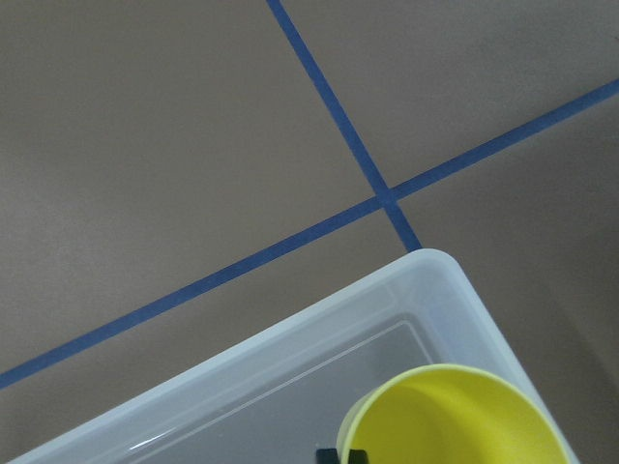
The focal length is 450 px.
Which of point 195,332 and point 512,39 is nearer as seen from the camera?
point 195,332

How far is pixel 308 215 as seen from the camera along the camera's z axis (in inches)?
11.53

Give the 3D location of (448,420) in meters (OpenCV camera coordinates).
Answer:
(0.067, 0.090, 0.219)

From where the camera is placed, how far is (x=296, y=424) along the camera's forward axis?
258 mm

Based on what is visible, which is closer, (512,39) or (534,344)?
(534,344)

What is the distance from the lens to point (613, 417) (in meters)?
0.24

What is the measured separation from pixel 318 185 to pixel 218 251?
7.9 cm

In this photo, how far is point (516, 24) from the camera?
321 millimetres

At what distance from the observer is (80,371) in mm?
279

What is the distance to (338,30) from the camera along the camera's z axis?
13.09 inches

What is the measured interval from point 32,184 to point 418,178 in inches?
10.73

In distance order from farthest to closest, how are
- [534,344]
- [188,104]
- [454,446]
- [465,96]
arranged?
[188,104] > [465,96] > [534,344] > [454,446]

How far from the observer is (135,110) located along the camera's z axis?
1.095ft

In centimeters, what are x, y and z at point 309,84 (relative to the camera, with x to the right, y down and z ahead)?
(0.0, -10.8, 32.2)

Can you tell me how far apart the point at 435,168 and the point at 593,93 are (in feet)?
0.39

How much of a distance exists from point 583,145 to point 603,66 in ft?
0.21

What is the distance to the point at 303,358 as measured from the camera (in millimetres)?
269

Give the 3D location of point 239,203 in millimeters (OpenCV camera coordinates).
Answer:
(-47, -21, 302)

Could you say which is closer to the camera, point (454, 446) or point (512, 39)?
point (454, 446)

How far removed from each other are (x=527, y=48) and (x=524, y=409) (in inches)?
9.80

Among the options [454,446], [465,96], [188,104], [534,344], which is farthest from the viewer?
[188,104]

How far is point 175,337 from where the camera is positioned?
27.9 cm

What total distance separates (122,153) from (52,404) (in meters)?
0.17
